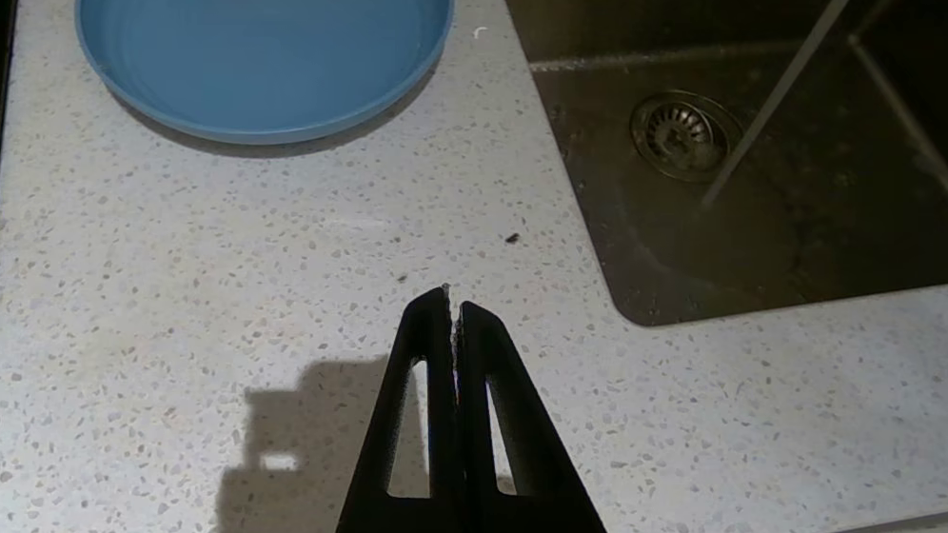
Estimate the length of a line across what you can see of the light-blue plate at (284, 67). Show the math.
True span ~ 16.6 cm
Edge pixels: (91, 67), (433, 67)
Span in pixels = 433 - 91 = 342 px
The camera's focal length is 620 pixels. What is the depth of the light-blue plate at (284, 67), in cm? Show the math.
Distance from the camera = focal length * true span / span in pixels = 620 * 16.6 / 342 = 30.1 cm
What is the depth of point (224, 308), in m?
0.273
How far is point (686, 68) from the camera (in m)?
0.654
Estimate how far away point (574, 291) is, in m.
0.283
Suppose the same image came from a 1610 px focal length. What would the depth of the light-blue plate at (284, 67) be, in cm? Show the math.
Distance from the camera = focal length * true span / span in pixels = 1610 * 16.6 / 342 = 78.1 cm
